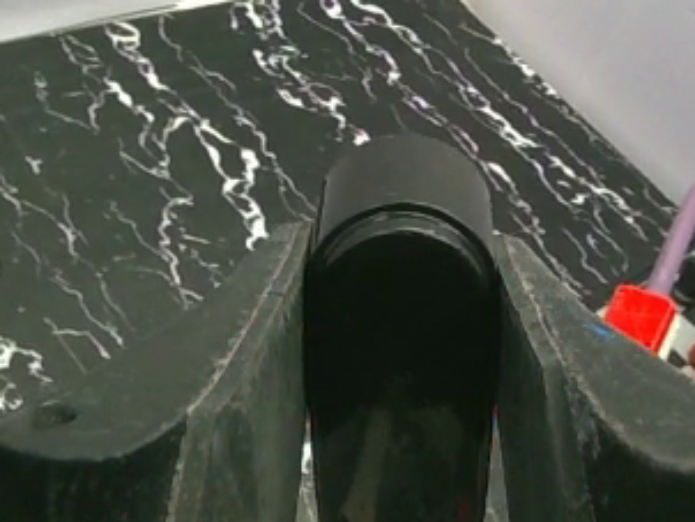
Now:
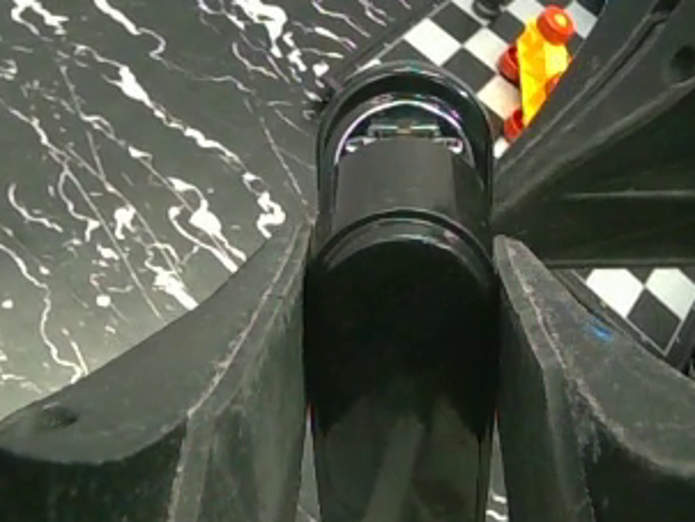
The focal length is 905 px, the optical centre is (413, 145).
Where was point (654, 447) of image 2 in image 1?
on the gripper
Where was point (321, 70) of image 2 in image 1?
hidden
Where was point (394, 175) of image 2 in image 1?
moved
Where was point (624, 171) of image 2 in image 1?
out of view
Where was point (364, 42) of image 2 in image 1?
hidden
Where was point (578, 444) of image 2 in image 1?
on the gripper
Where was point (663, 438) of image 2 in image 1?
on the gripper
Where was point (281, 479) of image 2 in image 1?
on the gripper
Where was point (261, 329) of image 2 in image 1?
on the gripper
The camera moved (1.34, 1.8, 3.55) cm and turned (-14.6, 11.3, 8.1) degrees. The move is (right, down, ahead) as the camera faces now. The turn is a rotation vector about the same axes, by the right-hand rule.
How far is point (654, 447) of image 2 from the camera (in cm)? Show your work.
Same point in image 1: it moves with the camera, so can't triangulate
Depth ≈ 6.2 cm
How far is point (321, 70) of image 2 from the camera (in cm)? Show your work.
Same point in image 1: hidden, so can't triangulate
Depth ≈ 66.1 cm
